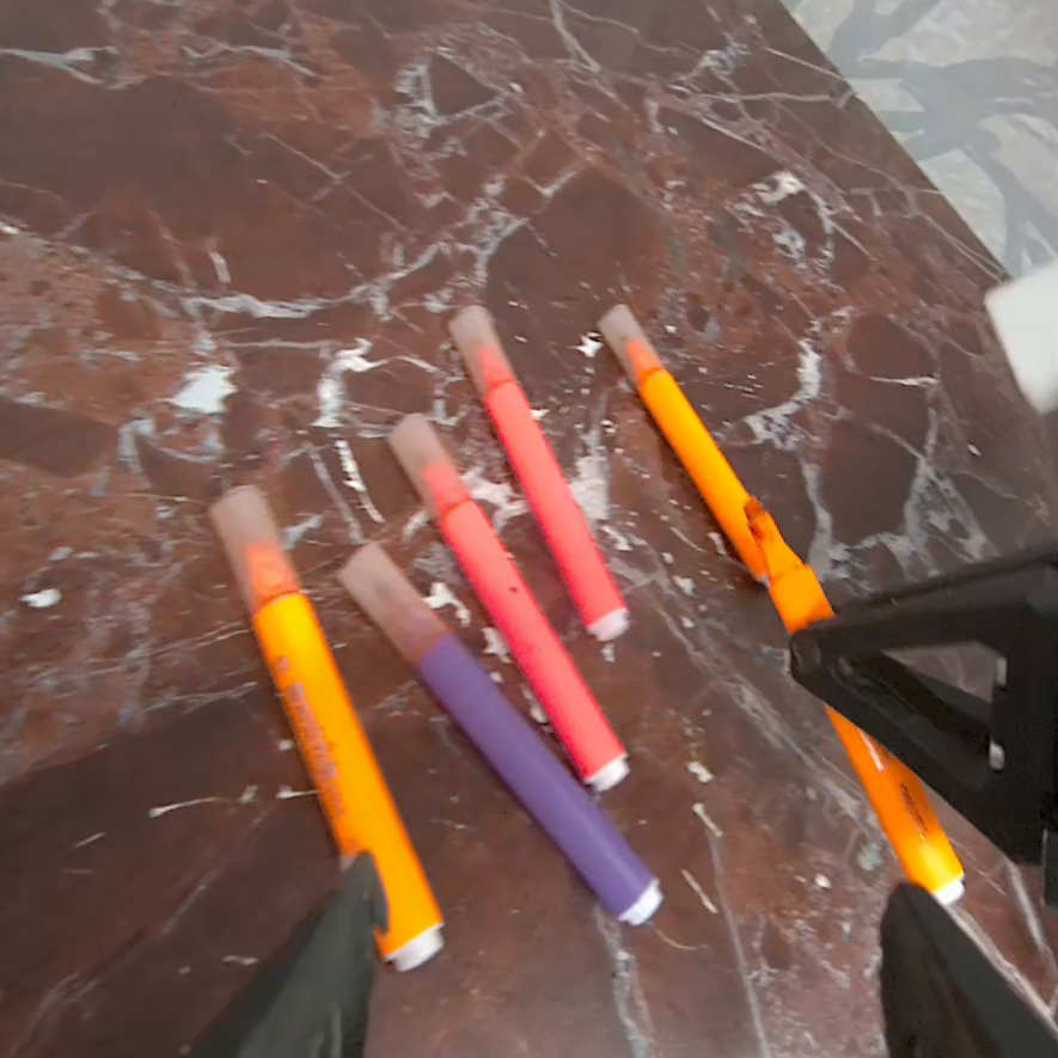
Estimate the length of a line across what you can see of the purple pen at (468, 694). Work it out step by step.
Physical span: about 13.3 cm
Edge pixels: (355, 555), (650, 916)
Apparent span = sqrt((650 - 355)^2 + (916 - 555)^2) = 466 px
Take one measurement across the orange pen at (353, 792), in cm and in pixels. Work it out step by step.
Physical span: about 13.4 cm
Edge pixels: (231, 491), (422, 962)
Apparent span = sqrt((422 - 231)^2 + (962 - 491)^2) = 508 px
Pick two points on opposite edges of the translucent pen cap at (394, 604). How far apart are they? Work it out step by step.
Physical span: about 3.5 cm
Edge pixels: (352, 557), (432, 646)
Apparent span = sqrt((432 - 352)^2 + (646 - 557)^2) = 120 px
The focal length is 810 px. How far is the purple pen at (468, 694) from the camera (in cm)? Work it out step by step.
Depth = focal length * physical span / apparent span = 810 * 13.3 / 466 = 23.1 cm
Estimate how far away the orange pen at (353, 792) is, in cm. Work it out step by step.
Depth = focal length * physical span / apparent span = 810 * 13.4 / 508 = 21.4 cm
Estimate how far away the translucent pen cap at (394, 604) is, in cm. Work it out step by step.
Depth = focal length * physical span / apparent span = 810 * 3.5 / 120 = 23.6 cm
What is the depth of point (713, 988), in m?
0.24
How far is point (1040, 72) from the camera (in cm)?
62.9
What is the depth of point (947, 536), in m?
0.41
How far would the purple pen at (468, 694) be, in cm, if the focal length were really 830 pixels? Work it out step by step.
Depth = focal length * physical span / apparent span = 830 * 13.3 / 466 = 23.7 cm
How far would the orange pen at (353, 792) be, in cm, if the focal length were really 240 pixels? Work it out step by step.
Depth = focal length * physical span / apparent span = 240 * 13.4 / 508 = 6.3 cm
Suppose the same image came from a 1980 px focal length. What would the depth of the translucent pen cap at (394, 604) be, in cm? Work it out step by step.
Depth = focal length * physical span / apparent span = 1980 * 3.5 / 120 = 57.8 cm
